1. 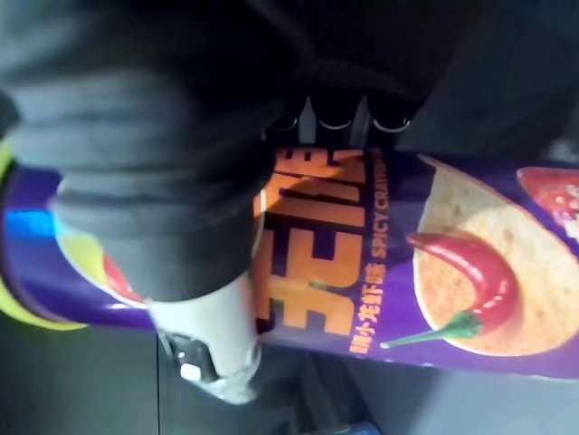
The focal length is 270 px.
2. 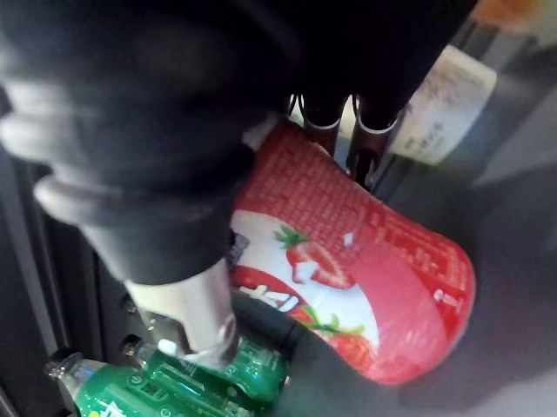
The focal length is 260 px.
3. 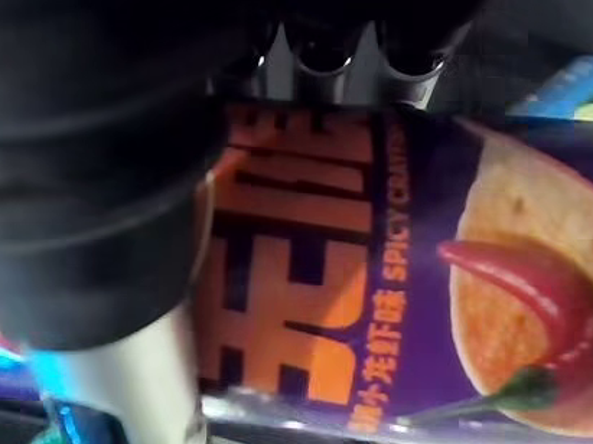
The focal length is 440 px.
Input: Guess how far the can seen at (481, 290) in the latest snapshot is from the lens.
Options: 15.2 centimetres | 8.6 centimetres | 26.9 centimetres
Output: 8.6 centimetres
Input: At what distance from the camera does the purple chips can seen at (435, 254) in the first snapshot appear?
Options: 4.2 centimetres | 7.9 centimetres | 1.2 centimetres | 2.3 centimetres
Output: 7.9 centimetres
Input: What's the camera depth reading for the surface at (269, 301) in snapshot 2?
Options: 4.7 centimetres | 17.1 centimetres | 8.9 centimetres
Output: 8.9 centimetres
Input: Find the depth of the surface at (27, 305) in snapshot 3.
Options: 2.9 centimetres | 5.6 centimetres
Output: 5.6 centimetres
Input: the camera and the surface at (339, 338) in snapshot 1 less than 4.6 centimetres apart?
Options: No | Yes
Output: No
